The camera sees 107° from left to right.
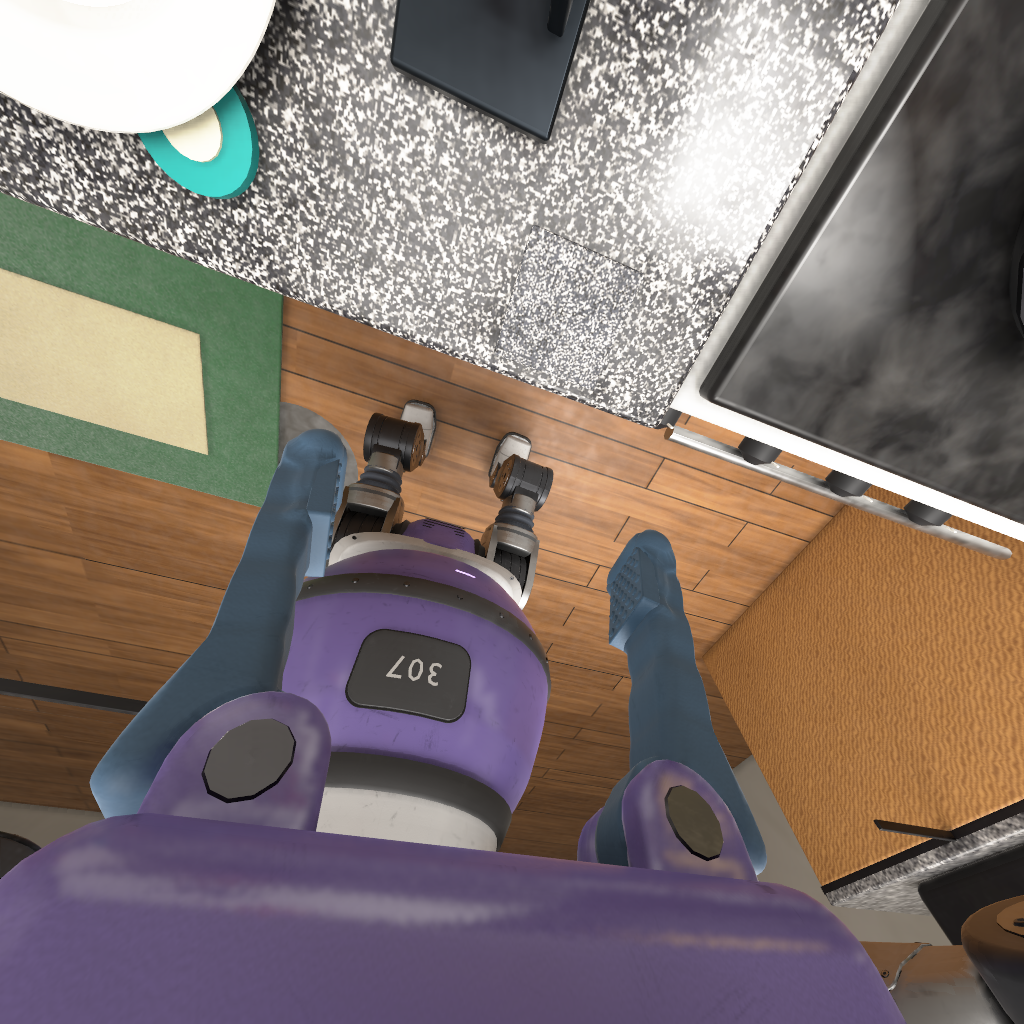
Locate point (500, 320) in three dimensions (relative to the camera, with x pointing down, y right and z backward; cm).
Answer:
(-15.1, -0.9, -29.5)

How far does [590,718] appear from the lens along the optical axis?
2194mm

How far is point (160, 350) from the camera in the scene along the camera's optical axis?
1106 millimetres

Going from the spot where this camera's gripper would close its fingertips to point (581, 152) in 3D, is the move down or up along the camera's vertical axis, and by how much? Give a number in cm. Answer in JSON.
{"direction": "up", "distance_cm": 23.6}

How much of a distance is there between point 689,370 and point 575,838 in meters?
4.02

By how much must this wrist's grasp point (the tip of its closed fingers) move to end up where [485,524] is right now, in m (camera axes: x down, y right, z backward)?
(0.048, -0.097, -1.336)

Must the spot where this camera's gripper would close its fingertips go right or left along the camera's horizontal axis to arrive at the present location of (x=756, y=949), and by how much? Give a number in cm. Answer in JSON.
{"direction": "right", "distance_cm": 3.2}

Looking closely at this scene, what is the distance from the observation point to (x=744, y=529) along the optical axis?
1503mm

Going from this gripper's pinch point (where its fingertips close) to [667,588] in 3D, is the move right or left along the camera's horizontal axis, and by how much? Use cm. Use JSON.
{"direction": "right", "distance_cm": 5.6}

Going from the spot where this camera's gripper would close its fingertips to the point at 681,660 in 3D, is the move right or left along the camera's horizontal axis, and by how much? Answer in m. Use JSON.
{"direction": "right", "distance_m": 0.049}

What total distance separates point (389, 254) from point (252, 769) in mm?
319

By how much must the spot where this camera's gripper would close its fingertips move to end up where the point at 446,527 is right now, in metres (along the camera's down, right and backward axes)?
(0.033, -0.136, -0.682)

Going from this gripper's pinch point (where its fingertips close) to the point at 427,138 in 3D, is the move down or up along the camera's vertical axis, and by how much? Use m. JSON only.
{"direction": "up", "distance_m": 0.241}

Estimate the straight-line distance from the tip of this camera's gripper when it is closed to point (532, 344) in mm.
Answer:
214

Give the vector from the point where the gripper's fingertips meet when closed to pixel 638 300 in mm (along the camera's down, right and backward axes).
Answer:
(-165, 105, -153)

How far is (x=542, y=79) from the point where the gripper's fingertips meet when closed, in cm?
26.9

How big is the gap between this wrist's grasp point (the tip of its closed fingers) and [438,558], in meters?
0.42

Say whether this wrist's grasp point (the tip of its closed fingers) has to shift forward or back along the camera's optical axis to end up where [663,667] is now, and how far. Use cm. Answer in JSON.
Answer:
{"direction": "back", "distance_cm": 4.7}

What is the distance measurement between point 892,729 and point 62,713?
381.4cm

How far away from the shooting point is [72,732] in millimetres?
2189
